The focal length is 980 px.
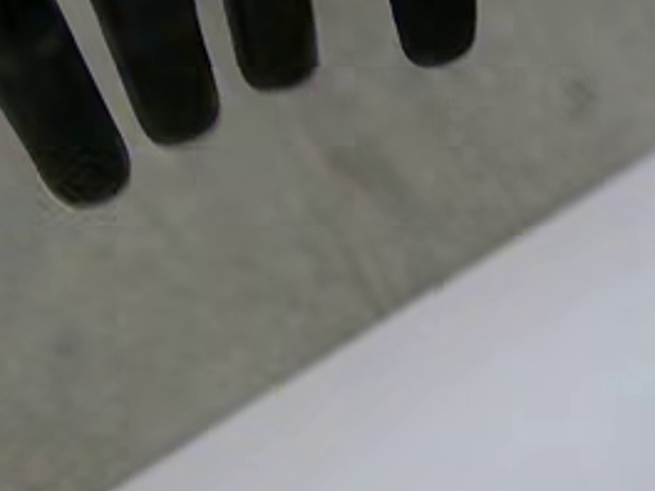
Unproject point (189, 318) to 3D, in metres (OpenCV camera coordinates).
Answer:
(-0.093, 0.051, 0.680)

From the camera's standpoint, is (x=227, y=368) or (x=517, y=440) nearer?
(x=517, y=440)

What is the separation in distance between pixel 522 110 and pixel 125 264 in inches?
12.20

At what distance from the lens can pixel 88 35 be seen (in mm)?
643

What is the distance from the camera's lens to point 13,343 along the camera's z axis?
0.649 metres

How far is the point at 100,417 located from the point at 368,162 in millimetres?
256

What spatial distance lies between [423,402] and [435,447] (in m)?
0.058

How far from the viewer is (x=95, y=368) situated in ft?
2.184

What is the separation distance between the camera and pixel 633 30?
2.480 feet

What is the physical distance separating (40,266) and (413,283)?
25.8 centimetres

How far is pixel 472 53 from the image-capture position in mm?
720

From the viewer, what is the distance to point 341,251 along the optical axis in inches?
27.81

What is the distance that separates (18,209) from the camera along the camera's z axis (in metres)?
0.643

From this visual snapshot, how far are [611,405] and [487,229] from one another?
32.4cm

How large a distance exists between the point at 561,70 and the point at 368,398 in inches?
12.52

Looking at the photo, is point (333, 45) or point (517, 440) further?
point (333, 45)

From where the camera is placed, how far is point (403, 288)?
0.723 metres

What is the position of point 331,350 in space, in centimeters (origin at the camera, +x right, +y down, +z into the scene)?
(0.4, 7.7, 71.2)

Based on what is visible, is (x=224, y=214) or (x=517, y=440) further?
(x=224, y=214)

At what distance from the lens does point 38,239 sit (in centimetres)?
64.8

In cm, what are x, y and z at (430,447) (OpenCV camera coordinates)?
(5.1, 10.0, 47.4)
